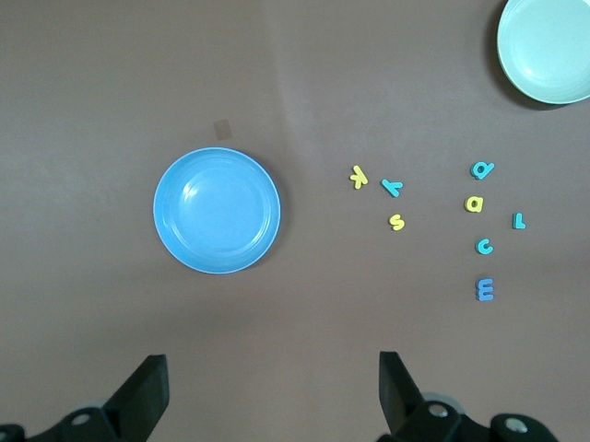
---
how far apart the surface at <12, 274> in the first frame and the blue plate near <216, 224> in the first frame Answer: 35.7 centimeters
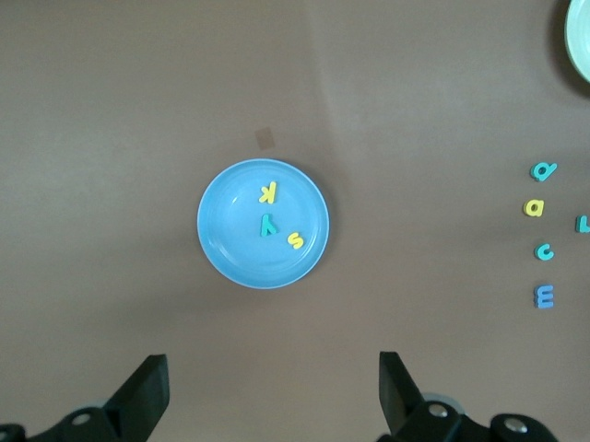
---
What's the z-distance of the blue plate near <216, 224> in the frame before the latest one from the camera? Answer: 57.5 centimeters
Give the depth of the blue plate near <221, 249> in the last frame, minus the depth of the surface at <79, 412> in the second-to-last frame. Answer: 45.3 centimeters
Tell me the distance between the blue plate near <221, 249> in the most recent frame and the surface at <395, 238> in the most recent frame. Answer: 27.0 centimeters
